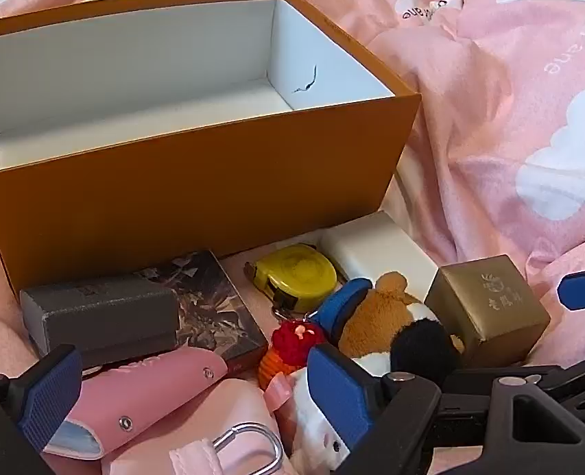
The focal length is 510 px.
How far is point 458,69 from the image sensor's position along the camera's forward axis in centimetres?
42.8

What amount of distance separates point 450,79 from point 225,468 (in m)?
0.366

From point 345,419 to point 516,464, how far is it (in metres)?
0.052

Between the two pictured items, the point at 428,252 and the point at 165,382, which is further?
the point at 428,252

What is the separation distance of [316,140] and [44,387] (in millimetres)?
254

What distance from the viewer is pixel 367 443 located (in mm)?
80

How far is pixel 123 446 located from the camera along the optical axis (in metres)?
0.201

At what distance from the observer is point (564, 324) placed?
296mm

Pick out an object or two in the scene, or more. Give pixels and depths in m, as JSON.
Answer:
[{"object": "pink case", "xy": [138, 402], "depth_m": 0.221}, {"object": "rumpled duvet ridge", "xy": [570, 103], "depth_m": 0.386}, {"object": "carabiner", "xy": [248, 449], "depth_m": 0.188}, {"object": "dark grey box", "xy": [101, 316], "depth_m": 0.247}, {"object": "yellow tape measure", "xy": [296, 278], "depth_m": 0.353}, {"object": "picture card box", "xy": [217, 316], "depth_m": 0.315}]

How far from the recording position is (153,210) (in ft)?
0.969

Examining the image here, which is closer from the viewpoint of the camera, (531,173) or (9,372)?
(9,372)

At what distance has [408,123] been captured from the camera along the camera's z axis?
0.362 m

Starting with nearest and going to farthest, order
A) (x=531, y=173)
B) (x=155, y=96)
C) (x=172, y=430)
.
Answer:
(x=172, y=430) → (x=531, y=173) → (x=155, y=96)

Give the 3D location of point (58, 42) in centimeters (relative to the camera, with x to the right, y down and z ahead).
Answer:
(-19.7, -17.2, 38.8)

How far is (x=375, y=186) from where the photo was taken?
15.63 inches

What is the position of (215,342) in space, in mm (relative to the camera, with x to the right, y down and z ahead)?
(-46, 63, 302)

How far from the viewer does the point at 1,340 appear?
257 mm

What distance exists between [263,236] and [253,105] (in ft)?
0.614
